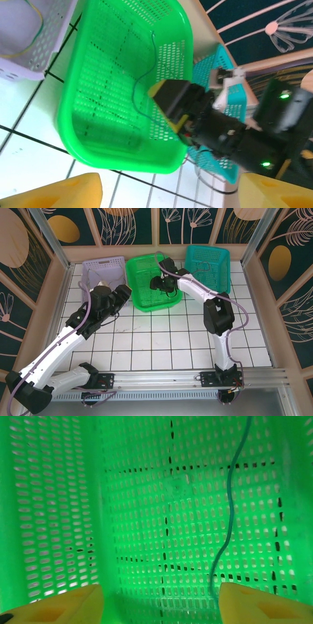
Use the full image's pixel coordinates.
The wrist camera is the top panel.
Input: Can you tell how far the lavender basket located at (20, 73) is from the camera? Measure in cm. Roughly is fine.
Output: Its depth is about 22 centimetres.
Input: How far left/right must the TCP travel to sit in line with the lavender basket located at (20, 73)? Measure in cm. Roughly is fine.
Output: Roughly 16 centimetres left for the lavender basket located at (20, 73).
